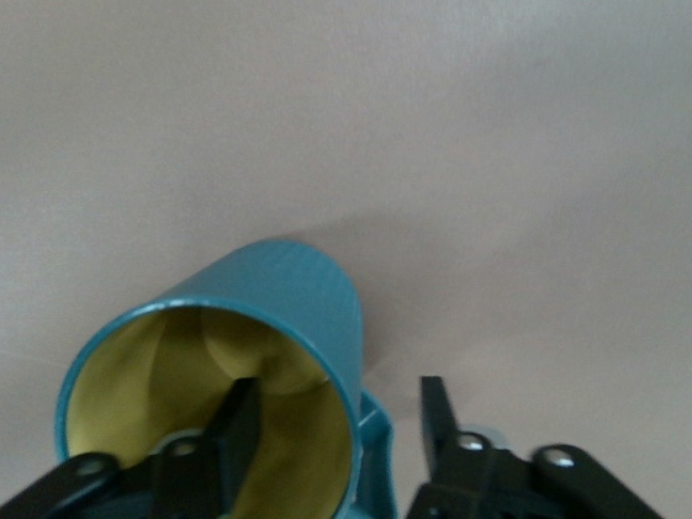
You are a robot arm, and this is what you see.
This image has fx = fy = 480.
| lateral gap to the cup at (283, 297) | 0.014 meters to the left |
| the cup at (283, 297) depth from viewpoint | 0.132 meters |
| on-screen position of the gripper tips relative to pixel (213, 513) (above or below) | above |
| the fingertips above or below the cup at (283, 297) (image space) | below |
